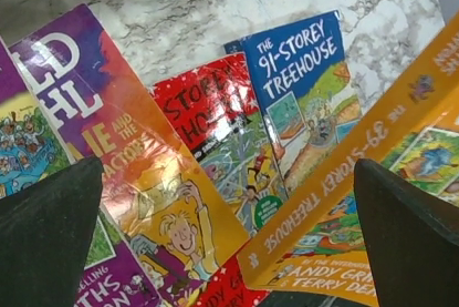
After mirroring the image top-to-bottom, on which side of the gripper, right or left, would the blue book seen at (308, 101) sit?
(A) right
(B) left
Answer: A
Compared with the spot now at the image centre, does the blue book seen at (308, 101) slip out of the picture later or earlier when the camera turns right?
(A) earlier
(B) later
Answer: B
